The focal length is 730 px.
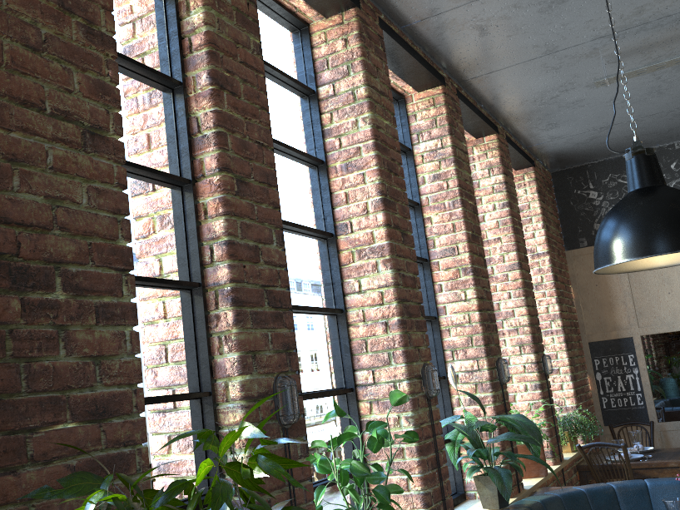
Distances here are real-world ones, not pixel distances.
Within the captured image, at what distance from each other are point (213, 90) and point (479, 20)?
2.24 m

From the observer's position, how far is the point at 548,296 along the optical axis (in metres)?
6.45

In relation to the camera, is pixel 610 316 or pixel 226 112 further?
pixel 610 316

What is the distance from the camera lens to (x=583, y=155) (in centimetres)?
695

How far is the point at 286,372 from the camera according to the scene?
223cm

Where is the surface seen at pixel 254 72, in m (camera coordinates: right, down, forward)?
(-0.28, -0.60, 2.39)

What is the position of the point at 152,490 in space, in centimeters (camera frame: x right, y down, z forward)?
(-31, 39, 120)

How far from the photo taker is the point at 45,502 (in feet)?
4.39

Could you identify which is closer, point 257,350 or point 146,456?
point 146,456

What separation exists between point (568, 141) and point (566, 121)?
1.91 ft

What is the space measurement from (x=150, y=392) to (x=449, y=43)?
299 cm

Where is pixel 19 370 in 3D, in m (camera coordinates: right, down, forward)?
(-0.60, 0.22, 1.34)

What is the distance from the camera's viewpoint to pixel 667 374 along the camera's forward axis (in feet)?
22.0

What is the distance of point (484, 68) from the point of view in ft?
15.1

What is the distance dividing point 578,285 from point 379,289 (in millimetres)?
4446

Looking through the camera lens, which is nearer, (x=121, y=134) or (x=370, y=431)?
(x=121, y=134)

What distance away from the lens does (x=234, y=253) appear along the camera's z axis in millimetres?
2078

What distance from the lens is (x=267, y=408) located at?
2078mm

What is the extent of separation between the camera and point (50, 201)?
1.51m

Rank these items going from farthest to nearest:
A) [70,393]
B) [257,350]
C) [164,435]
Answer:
[257,350]
[164,435]
[70,393]

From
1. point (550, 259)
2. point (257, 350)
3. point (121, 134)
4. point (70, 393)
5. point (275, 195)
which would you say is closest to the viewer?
point (70, 393)

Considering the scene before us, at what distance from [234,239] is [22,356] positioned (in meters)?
0.85

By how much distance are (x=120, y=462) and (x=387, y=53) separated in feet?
9.55
